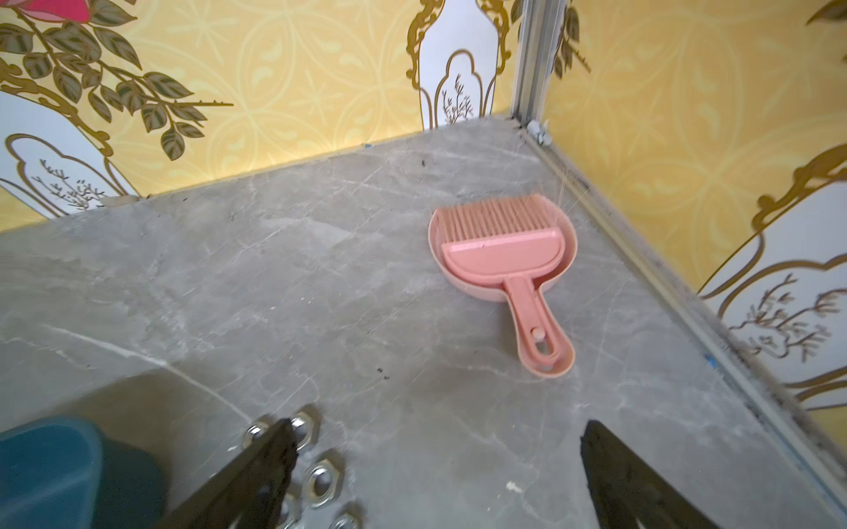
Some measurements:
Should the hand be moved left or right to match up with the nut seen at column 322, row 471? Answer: Left.
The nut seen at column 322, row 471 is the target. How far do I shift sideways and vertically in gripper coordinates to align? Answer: 8.1 cm left and 13.2 cm down.
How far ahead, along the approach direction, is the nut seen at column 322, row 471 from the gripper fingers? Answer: About 6.7 cm.
